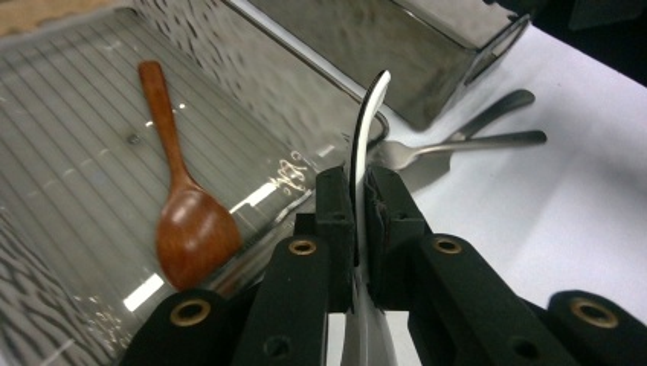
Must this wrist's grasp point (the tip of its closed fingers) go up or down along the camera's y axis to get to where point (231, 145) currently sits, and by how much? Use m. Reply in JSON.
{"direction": "up", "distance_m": 0.032}

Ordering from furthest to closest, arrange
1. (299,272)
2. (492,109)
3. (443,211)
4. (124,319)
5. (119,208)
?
(492,109)
(443,211)
(119,208)
(124,319)
(299,272)

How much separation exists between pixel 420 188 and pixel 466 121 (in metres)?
0.089

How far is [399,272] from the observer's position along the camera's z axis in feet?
0.257

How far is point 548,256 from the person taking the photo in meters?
0.221

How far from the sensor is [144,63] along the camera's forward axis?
0.235 m

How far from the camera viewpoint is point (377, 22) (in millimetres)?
226

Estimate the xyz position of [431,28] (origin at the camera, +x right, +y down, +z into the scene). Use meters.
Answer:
(0.067, -0.096, 0.203)

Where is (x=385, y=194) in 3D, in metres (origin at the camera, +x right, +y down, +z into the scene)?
(0.017, 0.003, 0.087)

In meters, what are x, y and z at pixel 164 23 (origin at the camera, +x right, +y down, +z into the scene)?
(-0.123, -0.124, 0.256)

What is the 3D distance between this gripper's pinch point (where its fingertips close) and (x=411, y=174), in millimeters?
133

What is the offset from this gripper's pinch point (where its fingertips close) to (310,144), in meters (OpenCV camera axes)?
(-0.018, -0.032, 0.101)

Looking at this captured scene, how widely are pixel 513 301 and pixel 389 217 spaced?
1.19 inches

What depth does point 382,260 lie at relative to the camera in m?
0.078

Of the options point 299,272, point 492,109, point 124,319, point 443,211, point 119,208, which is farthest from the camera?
point 492,109

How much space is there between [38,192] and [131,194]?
0.161 ft

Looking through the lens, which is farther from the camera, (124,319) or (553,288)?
(553,288)

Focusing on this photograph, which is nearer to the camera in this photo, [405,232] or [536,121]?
[405,232]

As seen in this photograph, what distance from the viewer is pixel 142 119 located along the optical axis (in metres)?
0.224

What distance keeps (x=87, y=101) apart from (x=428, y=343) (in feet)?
0.840

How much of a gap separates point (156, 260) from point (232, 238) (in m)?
0.043

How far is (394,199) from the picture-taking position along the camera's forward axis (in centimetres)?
8.6

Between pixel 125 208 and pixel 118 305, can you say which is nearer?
pixel 118 305

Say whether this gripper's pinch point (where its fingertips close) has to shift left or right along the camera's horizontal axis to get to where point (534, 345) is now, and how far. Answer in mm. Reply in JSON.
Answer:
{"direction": "right", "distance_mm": 20}

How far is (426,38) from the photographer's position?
20.9 cm

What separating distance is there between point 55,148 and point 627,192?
41.6 cm

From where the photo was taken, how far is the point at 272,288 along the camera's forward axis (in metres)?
0.061
